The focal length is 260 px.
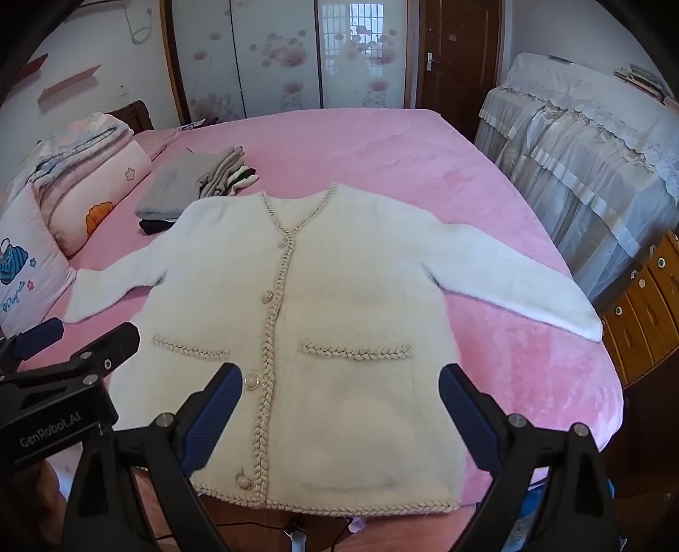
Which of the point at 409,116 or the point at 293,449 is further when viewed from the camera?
the point at 409,116

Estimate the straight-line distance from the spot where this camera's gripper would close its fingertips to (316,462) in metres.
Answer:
0.205

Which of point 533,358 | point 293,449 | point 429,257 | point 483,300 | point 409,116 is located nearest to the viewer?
point 293,449

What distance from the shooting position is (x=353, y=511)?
22.3cm

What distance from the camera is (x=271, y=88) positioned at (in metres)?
1.663

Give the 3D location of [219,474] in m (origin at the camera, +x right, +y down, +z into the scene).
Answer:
(-0.150, 0.227, 0.238)

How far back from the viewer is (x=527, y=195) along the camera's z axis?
1001 millimetres

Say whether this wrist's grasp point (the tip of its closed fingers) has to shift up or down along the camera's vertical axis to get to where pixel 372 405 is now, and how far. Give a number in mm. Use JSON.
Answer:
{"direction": "down", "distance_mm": 100}

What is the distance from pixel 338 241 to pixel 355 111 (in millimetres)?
1212

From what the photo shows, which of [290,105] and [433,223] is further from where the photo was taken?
[290,105]

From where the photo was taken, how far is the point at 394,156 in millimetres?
745

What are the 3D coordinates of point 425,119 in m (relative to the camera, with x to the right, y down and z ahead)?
(0.459, -0.931, 1.110)

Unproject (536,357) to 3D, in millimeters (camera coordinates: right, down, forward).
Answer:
(298, 99, 304)

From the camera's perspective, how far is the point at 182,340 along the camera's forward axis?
352 millimetres

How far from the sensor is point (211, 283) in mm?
422

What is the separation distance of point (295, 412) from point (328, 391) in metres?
0.049

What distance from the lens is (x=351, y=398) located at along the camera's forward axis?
0.979ft

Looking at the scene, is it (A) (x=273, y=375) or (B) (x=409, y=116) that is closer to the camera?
(A) (x=273, y=375)

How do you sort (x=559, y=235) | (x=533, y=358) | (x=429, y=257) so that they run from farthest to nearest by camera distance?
(x=559, y=235) > (x=429, y=257) > (x=533, y=358)

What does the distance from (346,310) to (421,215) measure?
0.276 meters

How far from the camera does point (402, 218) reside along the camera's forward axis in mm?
502

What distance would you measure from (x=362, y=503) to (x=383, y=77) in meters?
2.439

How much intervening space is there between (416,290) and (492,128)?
177.3 cm

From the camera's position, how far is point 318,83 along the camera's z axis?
1.640 metres

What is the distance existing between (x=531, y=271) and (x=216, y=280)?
0.601 m

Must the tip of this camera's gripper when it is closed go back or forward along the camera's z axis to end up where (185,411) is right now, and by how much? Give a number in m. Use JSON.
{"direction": "back", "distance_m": 0.056}

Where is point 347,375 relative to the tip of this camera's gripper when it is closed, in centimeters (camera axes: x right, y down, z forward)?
(0.8, 6.8, 18.6)
